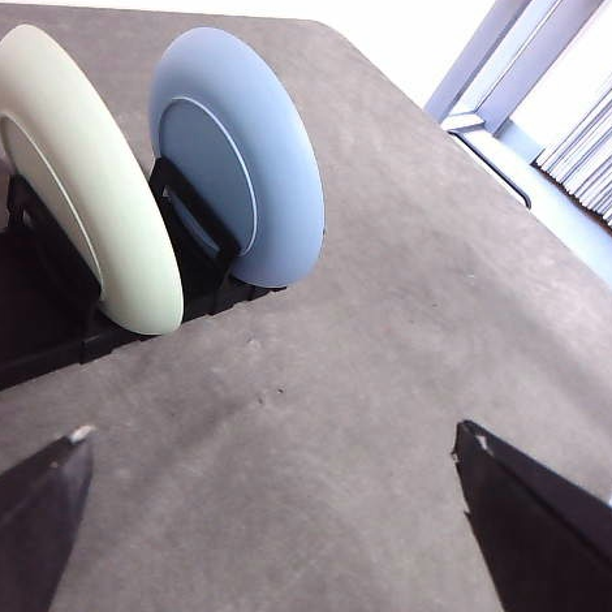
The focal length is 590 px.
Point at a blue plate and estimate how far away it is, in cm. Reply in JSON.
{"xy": [227, 123], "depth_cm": 37.6}
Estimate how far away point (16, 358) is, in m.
0.38
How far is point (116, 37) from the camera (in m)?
0.71
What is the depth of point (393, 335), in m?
0.58
